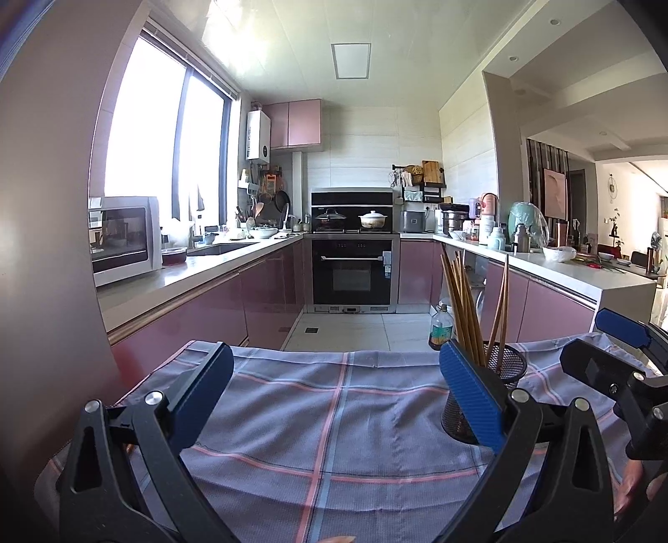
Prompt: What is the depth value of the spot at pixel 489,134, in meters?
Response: 1.517 m

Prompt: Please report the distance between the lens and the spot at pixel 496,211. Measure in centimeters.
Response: 157.6 cm

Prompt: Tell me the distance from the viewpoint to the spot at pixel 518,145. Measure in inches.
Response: 56.8 in

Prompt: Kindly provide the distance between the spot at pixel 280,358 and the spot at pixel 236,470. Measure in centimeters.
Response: 23.0 cm

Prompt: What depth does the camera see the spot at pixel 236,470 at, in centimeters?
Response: 18.4 cm

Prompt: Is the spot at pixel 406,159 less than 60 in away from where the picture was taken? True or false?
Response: False

